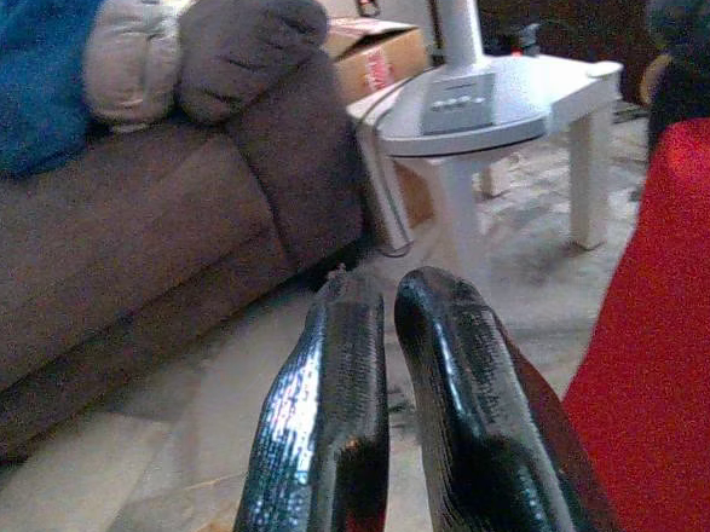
Input: The point at x=483, y=139 and the point at x=397, y=110: which of them is farther from the lens?
1: the point at x=483, y=139
2: the point at x=397, y=110
Output: 2
Input: Out of the point at x=130, y=11 and the point at x=335, y=385, which is closer in?
1: the point at x=335, y=385
2: the point at x=130, y=11
Output: 1
Input: quick q: the point at x=691, y=132 under 800 mm from the cam?
1: Yes
2: No
Output: 1
Input: How far do you reckon the point at x=130, y=11 is from the point at x=483, y=139?
1: 318 mm
2: 618 mm
3: 1200 mm
Output: 2
Input: How much farther from the viewer is the point at x=393, y=178 than the point at x=315, y=28?
1: 56 mm
2: 317 mm
3: 178 mm
4: 100 mm
Output: 3
